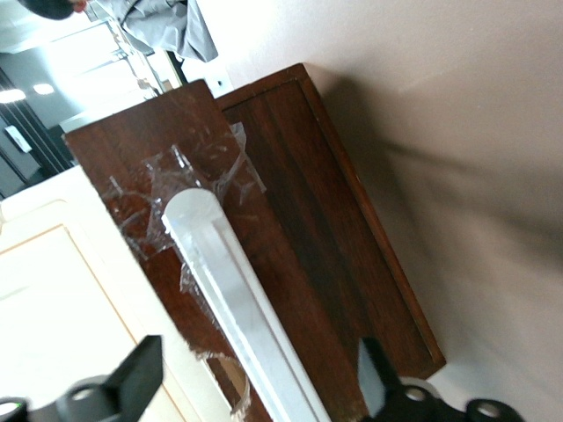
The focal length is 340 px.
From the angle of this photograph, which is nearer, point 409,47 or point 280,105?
point 409,47

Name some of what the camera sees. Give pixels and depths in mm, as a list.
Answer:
- long white bar handle (238, 300): 173 mm

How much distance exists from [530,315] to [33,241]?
1.197 ft

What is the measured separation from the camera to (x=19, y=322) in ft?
0.895

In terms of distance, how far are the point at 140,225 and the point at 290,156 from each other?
167mm

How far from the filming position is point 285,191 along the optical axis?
1.041 ft

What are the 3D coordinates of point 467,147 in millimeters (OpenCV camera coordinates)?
(106, -40, 196)

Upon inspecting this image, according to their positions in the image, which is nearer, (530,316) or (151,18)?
(530,316)

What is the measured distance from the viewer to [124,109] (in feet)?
0.608

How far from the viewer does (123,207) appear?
0.185 meters

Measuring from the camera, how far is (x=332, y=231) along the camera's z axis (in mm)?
333

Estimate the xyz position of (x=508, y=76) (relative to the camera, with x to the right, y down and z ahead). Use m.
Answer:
(0.101, -0.063, 0.153)

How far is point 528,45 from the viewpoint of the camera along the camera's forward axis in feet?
0.458

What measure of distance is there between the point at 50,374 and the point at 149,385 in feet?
0.706

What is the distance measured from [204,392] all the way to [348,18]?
0.330 m

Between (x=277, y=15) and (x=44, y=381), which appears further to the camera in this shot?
(x=277, y=15)

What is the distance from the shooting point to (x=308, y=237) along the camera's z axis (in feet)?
1.069

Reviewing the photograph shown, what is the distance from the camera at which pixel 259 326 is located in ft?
0.580
